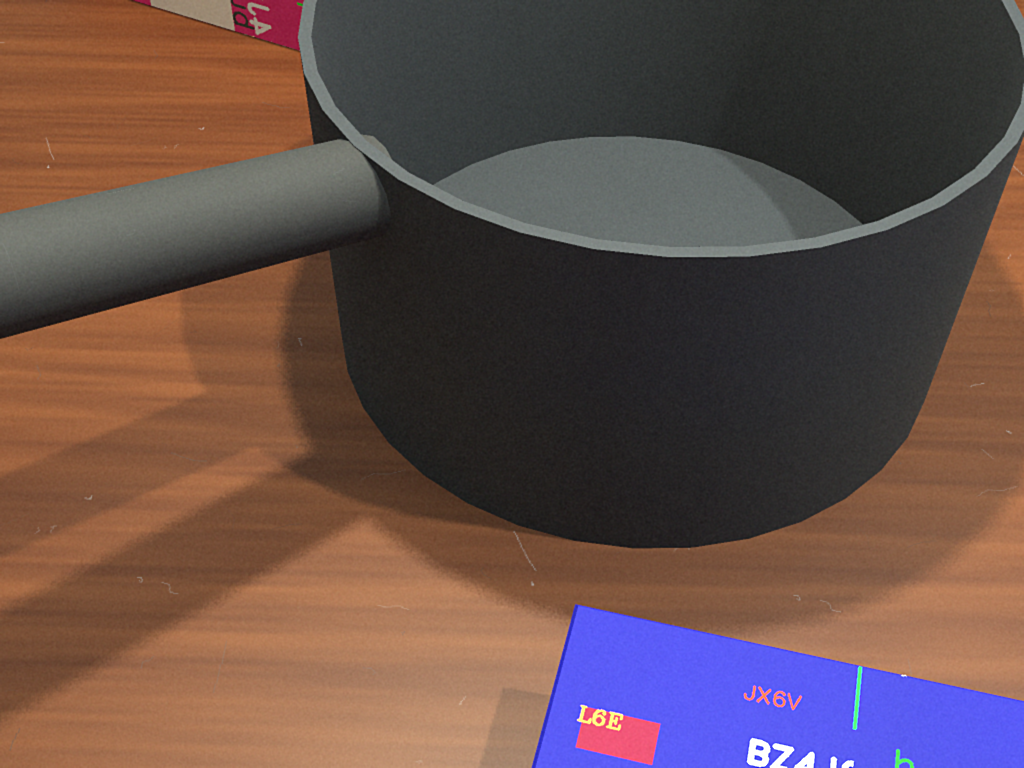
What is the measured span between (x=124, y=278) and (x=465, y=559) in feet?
0.374

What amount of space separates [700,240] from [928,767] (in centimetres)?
19.2

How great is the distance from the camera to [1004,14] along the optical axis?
1.076 feet

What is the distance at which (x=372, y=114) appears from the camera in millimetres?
381

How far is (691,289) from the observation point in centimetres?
27.0

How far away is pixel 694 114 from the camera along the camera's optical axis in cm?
43.3

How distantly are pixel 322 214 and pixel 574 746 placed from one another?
115 millimetres

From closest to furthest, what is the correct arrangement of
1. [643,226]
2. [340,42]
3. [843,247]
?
[843,247], [340,42], [643,226]

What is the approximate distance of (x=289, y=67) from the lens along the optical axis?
47.5cm

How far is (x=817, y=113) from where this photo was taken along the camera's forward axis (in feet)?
1.345

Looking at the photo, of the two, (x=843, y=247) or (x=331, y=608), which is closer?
(x=843, y=247)

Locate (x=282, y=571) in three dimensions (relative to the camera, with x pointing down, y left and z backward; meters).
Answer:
(0.045, 0.055, -0.328)

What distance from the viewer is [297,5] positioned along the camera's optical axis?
46.8 cm

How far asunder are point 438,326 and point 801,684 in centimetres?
10.7

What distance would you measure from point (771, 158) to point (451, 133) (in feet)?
0.329

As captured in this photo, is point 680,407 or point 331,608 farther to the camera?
point 331,608

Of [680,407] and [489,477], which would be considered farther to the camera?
[489,477]

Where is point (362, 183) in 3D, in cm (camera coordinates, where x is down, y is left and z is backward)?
(-4.1, 3.1, -28.3)

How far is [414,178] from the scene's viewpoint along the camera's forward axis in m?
0.279

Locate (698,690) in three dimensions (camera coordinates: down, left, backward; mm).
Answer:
(59, -36, -265)

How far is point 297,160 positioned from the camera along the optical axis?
279mm

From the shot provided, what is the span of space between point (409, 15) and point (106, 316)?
11.9 cm

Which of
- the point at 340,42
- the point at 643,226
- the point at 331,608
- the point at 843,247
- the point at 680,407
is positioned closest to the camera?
the point at 843,247
